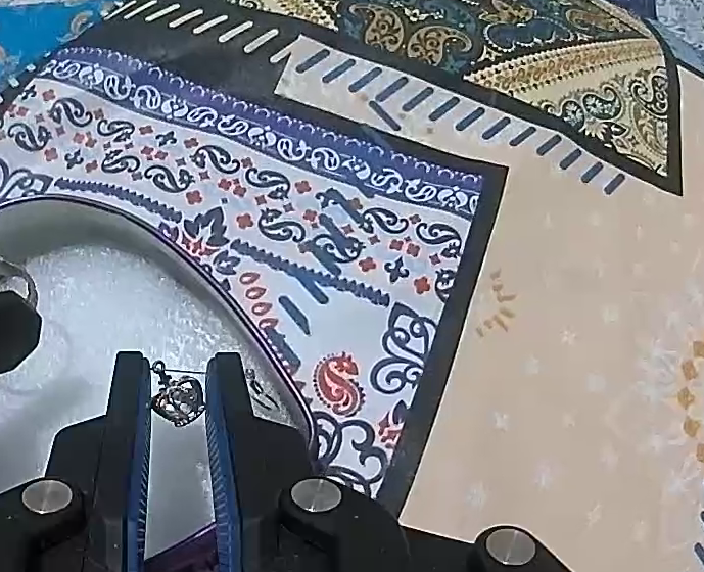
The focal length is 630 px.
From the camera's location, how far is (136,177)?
190mm

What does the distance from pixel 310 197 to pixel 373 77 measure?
56mm

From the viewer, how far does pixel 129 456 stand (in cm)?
8.7

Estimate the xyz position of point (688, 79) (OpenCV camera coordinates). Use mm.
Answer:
(164, -87, 255)

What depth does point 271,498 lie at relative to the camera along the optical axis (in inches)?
3.32

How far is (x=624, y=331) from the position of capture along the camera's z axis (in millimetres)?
190

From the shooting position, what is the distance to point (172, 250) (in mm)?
146

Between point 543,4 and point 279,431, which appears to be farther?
point 543,4

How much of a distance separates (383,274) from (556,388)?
6.2cm

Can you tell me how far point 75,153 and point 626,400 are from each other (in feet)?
0.650

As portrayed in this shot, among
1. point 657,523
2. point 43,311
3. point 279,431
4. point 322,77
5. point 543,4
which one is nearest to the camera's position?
point 279,431

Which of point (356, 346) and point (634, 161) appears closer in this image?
point (356, 346)

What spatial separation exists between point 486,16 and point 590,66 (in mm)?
48

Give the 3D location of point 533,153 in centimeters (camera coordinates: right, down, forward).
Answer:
(6.6, -4.4, 21.5)

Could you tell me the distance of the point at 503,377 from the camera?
0.578ft

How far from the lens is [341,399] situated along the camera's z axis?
0.168 meters

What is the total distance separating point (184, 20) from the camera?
0.706 ft

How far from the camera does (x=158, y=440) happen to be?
12.9 cm

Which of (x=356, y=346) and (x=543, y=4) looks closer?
(x=356, y=346)

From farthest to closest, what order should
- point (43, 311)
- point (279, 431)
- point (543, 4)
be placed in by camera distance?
point (543, 4) → point (43, 311) → point (279, 431)

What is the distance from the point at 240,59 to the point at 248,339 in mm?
121

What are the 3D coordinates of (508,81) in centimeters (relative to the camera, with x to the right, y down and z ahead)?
(6.2, -7.4, 22.6)
